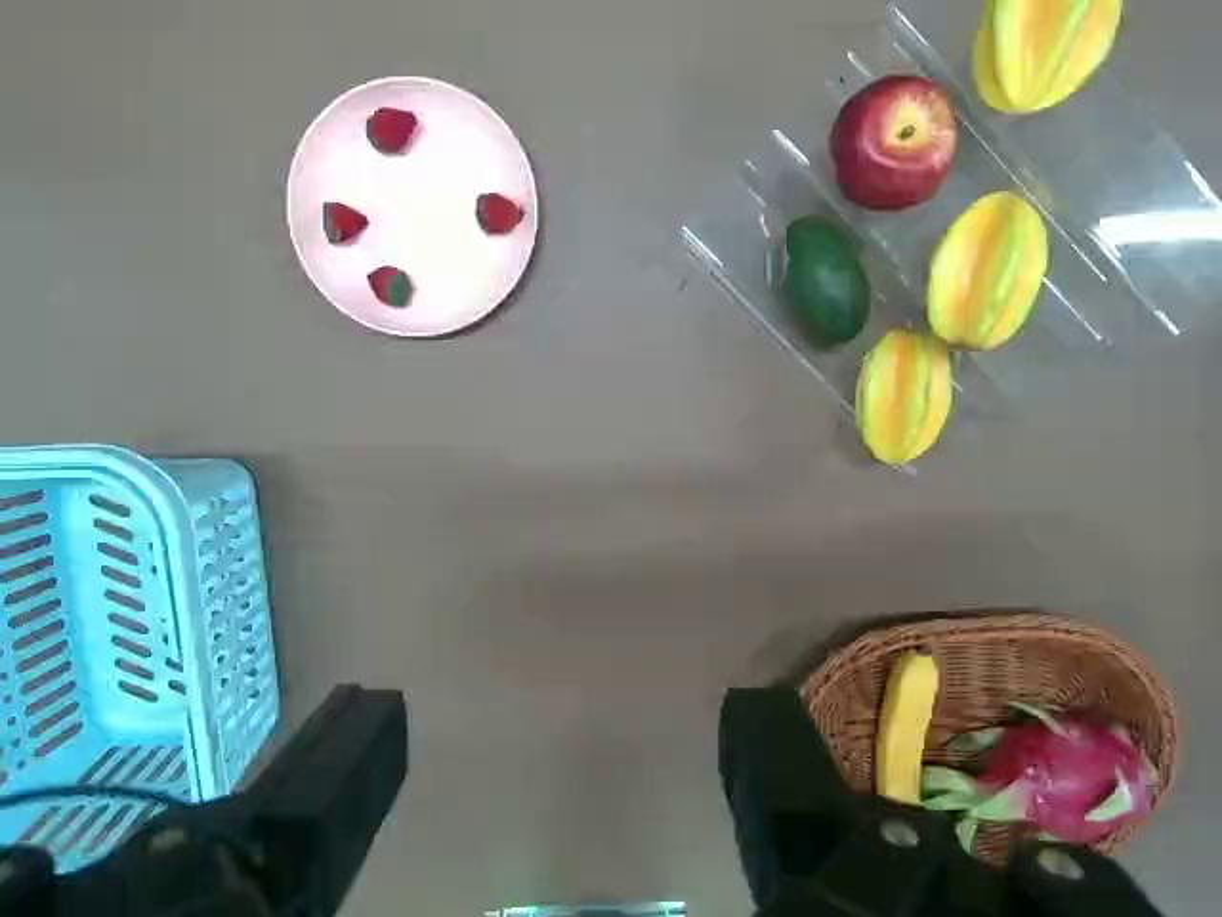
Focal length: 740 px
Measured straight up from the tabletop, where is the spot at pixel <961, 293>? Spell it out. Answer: fourteen centimetres
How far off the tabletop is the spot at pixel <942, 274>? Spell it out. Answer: thirteen centimetres
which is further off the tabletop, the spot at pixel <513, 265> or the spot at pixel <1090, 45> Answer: the spot at pixel <1090, 45>
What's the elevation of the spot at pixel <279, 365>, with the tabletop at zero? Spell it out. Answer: zero centimetres
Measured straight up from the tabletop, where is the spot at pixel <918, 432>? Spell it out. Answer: nine centimetres
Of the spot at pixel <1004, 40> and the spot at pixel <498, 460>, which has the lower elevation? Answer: the spot at pixel <498, 460>
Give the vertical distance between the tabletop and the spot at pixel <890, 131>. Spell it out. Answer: sixteen centimetres
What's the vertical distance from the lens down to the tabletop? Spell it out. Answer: sixty-three centimetres
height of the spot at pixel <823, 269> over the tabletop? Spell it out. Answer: eight centimetres
